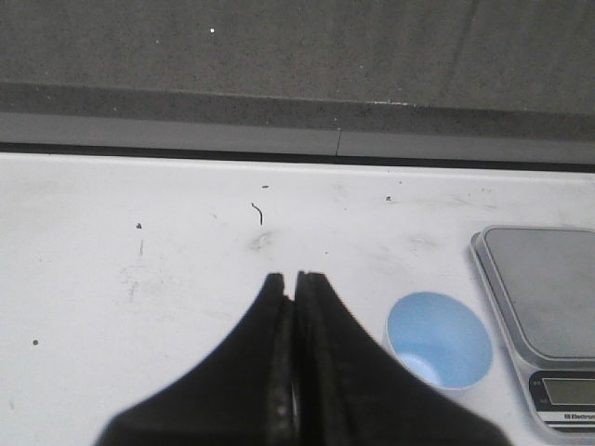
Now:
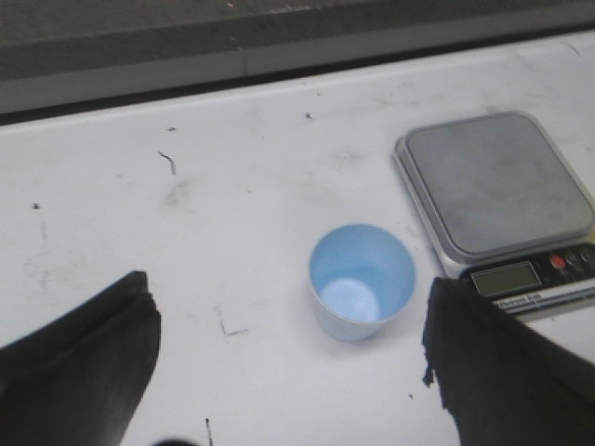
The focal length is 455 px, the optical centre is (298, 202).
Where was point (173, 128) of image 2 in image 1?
[266, 186]
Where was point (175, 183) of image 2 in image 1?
[261, 232]
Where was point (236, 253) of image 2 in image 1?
hidden
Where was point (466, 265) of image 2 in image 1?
[538, 368]
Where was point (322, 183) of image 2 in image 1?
[396, 260]
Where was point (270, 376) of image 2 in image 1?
hidden
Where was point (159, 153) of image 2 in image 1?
[251, 204]
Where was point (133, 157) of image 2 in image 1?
[227, 203]
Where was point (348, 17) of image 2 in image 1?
[441, 120]
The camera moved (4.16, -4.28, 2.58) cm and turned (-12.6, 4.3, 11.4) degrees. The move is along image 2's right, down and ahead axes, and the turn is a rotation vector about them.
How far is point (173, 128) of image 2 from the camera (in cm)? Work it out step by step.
Same point in image 1: (266, 186)
Lens distortion: small
With the camera's turn undone = (266, 186) rotated by (12.6, -4.3, -11.4) degrees = (217, 94)
Shift in x = 217 - 173 = 44 px
Pixels from centre = 217 - 298 = -81 px
Depth = (focal length * move right - pixels from centre * move ahead) / shift = (455 * 4.16 - (-81) * 2.58) / 44 = (1892.8 - (-208.98)) / 44 = 2101.78 / 44 = 47.8 cm
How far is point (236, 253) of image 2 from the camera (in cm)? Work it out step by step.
Same point in image 1: hidden, so can't triangulate
Estimated depth ≈ 40.8 cm
